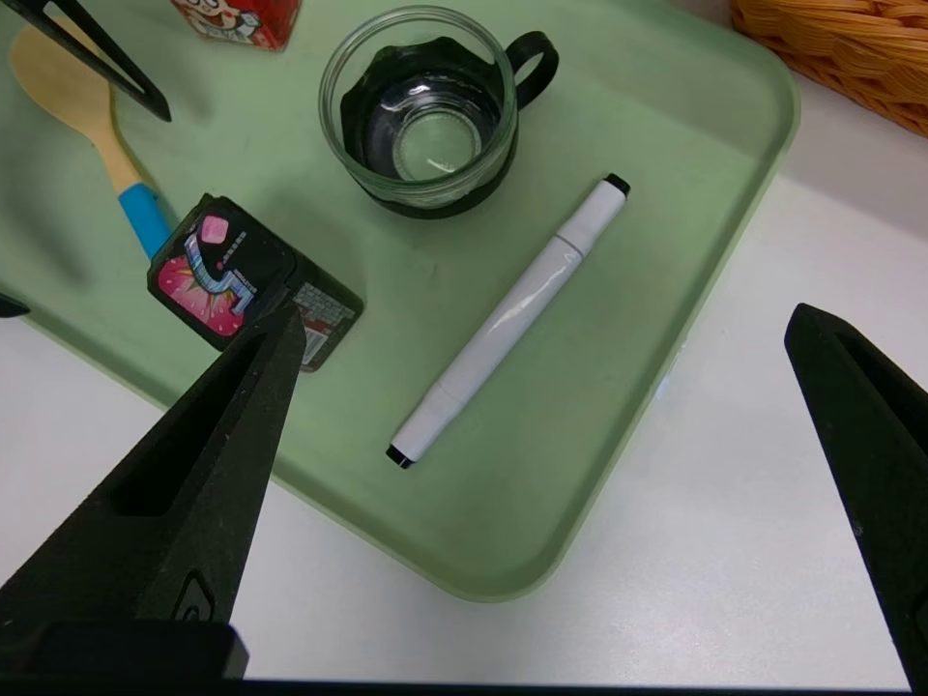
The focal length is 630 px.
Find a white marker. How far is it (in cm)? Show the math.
Pixel: (559, 259)
Opposite edges: (395, 462), (623, 180)
Apparent span = √((623 − 395)² + (462 − 180)²) = 363 px
True span ≈ 15.4 cm
Depth = focal length × true span / apparent span = 630 × 15.4 / 363 = 26.7 cm
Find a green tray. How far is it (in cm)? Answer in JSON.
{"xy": [666, 109], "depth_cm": 28.4}
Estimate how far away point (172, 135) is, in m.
0.302
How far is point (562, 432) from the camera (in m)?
0.269
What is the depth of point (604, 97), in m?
0.287
